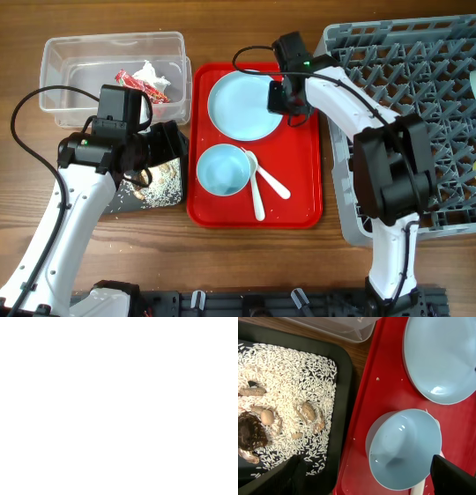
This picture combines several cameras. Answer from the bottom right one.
To aim at the black tray at (341, 386), where should the TCP go, across and up or down?
(a) right 3 cm; up 0 cm
(b) left 3 cm; up 0 cm
b
How far forward is the black tray at (341, 386), measured from the fingertips along where the gripper points?
(a) 59 cm
(b) 12 cm
(c) 27 cm
b
